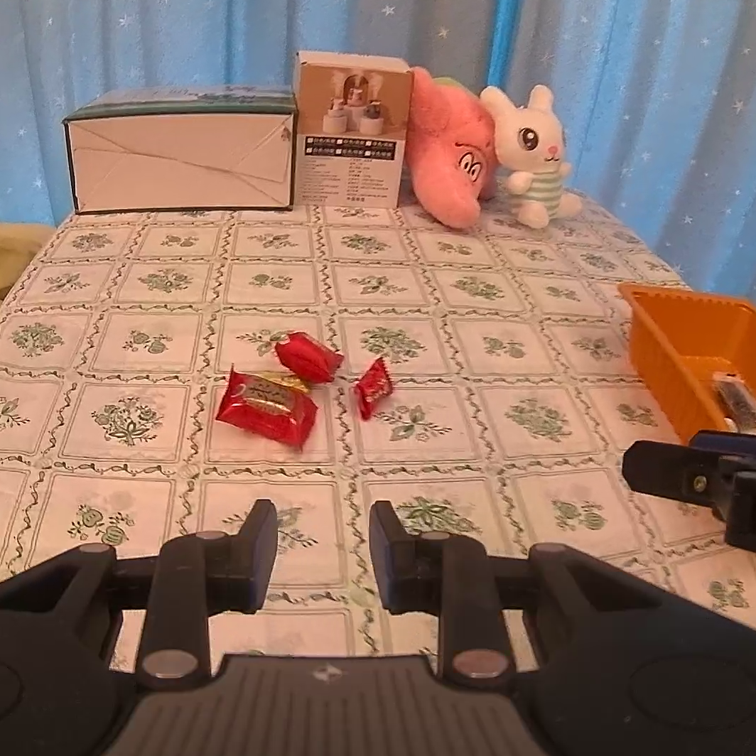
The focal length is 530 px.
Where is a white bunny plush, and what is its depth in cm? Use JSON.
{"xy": [526, 134], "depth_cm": 57.9}
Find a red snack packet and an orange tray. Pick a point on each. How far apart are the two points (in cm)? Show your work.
Red snack packet: pixel (262, 406), depth: about 33.7 cm
Orange tray: pixel (688, 336), depth: about 45.7 cm
Difference in the image plane: about 42.1 cm
Depth difference = 45.7 - 33.7 = 12.0 cm
Total distance = sqrt(difference in the image plane^2 + depth difference^2) = sqrt(42.1^2 + 12.0^2) = 43.8 cm
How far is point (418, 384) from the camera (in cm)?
40.9
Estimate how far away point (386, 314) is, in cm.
47.1
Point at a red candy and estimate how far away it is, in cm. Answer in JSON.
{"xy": [373, 387], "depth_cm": 37.5}
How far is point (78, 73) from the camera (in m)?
0.83
